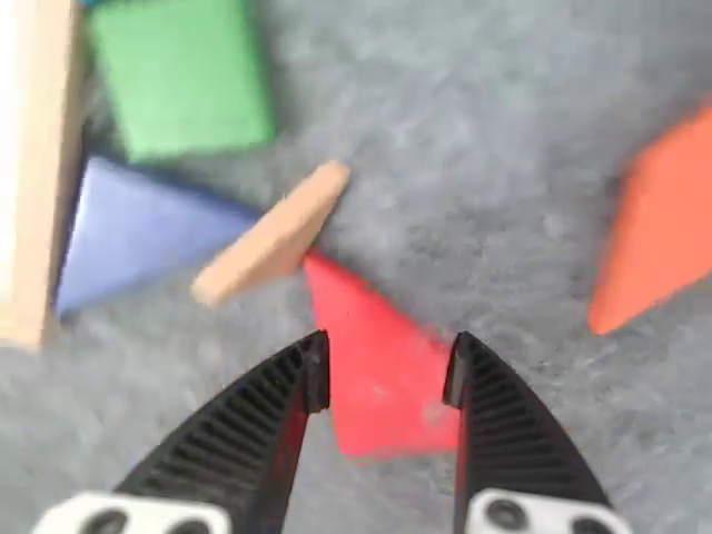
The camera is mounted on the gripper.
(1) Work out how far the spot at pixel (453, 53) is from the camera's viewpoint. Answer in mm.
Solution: 124
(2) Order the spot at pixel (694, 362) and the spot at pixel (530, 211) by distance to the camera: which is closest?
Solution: spot at pixel (530, 211)
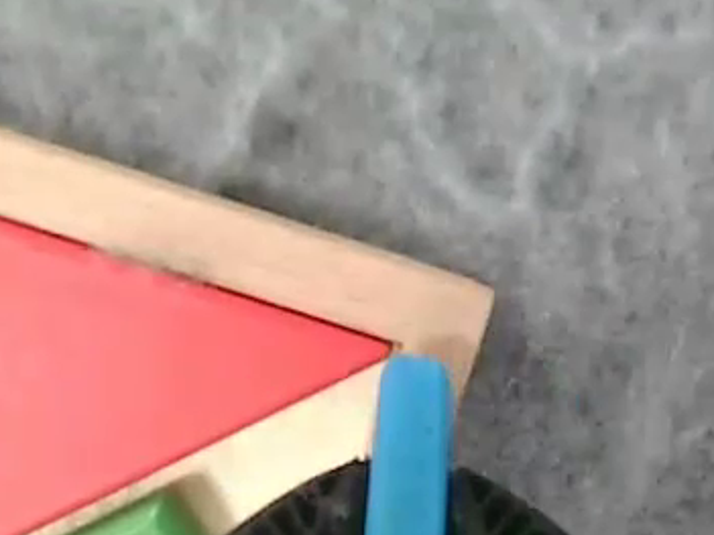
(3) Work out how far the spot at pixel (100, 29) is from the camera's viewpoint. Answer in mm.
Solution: 131
